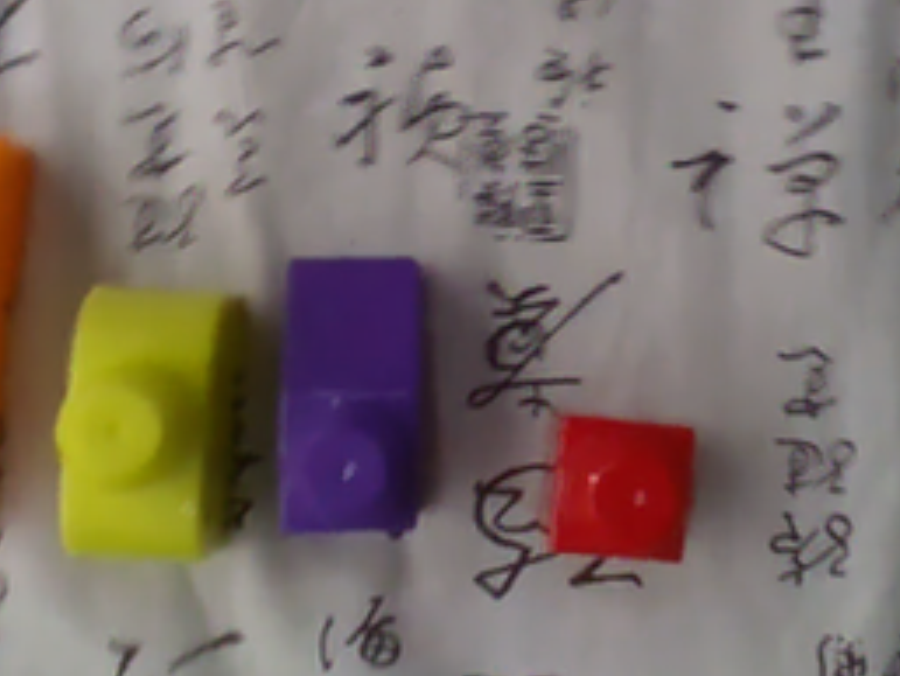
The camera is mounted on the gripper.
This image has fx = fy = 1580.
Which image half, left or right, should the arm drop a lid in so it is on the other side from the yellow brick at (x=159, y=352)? Right.
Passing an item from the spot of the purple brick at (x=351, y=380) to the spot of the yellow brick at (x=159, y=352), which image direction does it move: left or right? Left.
